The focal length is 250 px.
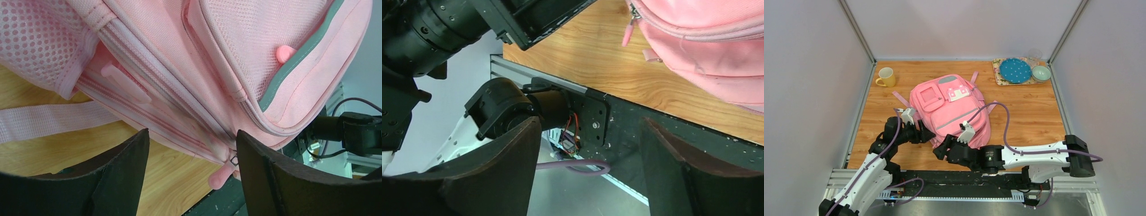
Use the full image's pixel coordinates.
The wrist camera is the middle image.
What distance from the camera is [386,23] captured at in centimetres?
19.6

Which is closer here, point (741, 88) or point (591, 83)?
point (741, 88)

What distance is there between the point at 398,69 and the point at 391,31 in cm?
3.5

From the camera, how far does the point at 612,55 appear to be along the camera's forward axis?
0.334 m

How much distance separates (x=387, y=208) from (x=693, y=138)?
274 millimetres

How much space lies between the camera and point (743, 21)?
10.8 centimetres

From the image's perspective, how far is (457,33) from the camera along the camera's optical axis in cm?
20.3

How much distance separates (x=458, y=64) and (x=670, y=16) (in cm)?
56.0

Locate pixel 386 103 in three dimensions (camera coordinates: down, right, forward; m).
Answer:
(-0.004, -0.156, 0.215)

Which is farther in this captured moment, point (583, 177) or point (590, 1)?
point (583, 177)

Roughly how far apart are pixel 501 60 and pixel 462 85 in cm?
11.5

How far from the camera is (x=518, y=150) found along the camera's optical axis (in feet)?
0.356

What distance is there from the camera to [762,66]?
139 millimetres

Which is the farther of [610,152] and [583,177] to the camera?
[583,177]

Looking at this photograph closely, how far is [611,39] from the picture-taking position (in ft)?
1.084

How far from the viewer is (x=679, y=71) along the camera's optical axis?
17.4 cm

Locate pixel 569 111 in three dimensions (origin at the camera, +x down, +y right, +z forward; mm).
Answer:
(5, -5, 401)

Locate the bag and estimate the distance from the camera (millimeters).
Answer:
[738, 23], 110 millimeters
